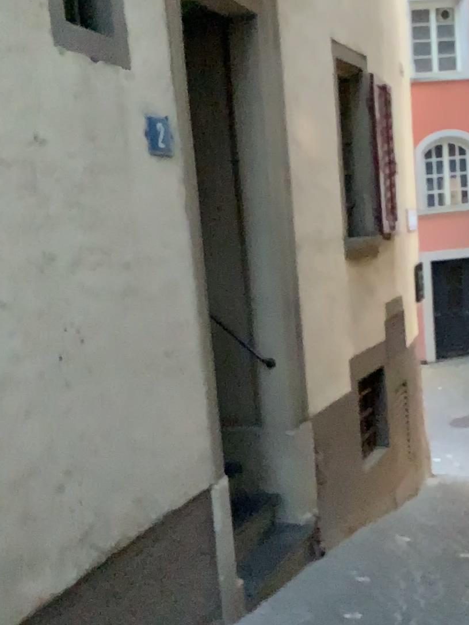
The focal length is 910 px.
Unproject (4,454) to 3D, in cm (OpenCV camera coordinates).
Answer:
(-69, 43, 276)

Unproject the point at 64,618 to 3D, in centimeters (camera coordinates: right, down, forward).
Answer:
(-56, 102, 302)

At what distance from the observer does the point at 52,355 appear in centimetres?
302

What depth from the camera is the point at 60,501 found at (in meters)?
3.02

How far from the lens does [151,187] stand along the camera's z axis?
12.3ft

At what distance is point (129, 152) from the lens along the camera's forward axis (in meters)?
3.61

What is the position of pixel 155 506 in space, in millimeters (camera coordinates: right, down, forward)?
(-314, 771, 3613)

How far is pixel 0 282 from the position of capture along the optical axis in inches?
110

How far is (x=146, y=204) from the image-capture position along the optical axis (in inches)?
145

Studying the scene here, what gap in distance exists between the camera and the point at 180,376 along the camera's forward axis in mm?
3860

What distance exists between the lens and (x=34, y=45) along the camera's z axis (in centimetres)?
309

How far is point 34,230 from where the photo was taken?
9.79 ft
